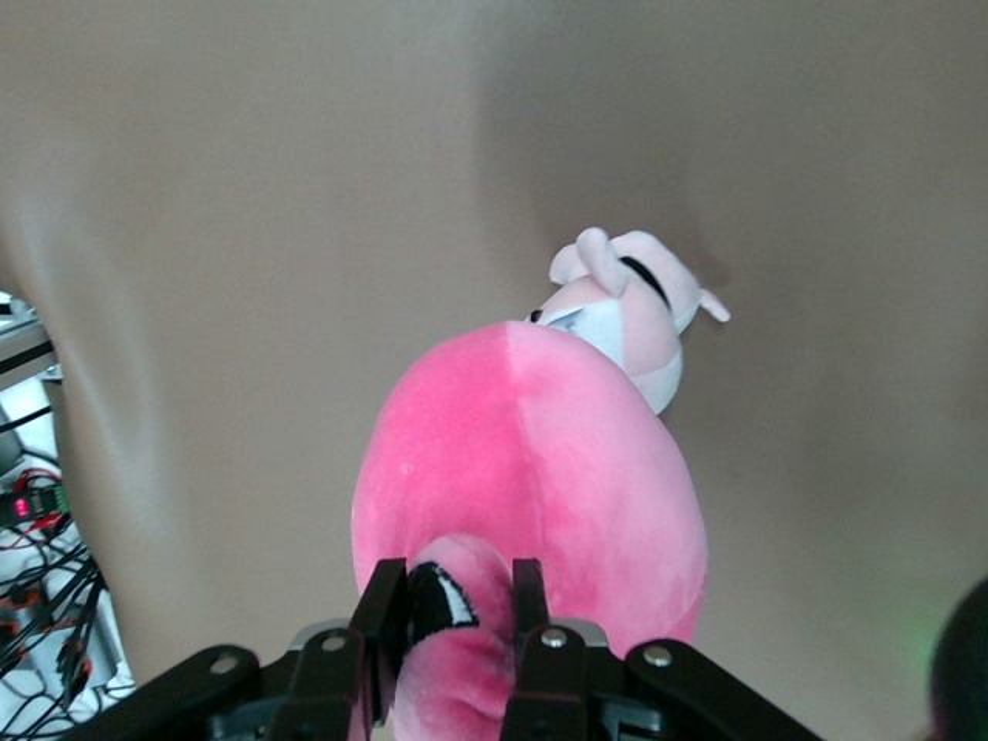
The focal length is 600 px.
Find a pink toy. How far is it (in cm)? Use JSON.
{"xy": [516, 448], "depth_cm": 17.0}
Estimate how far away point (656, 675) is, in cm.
10.4
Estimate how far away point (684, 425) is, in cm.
54.5
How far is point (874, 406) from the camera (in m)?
0.531
